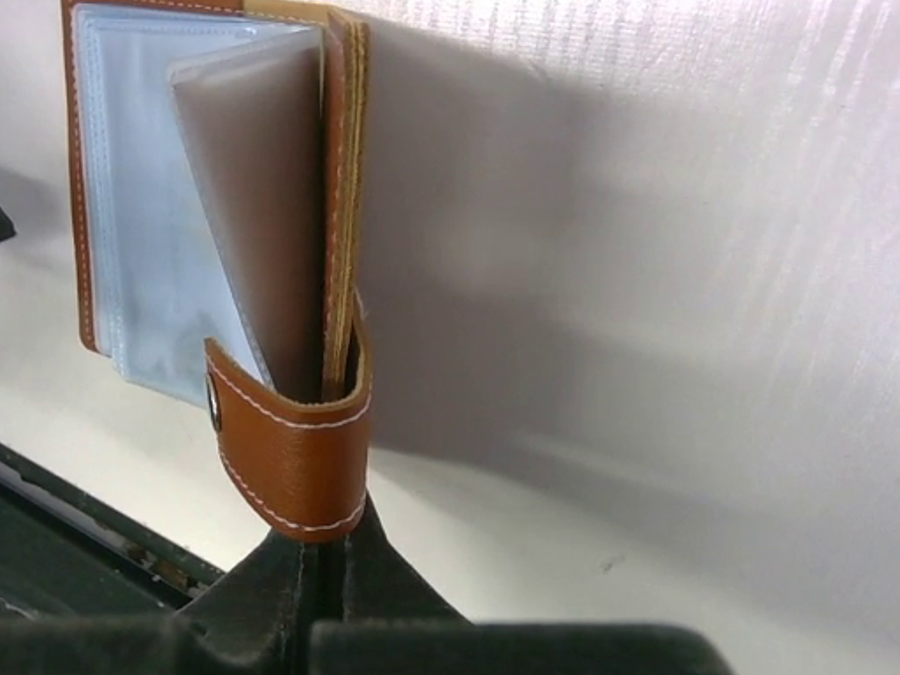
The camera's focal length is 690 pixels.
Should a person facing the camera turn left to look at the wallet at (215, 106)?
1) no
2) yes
1
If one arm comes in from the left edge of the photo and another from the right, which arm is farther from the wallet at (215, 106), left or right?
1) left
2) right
2
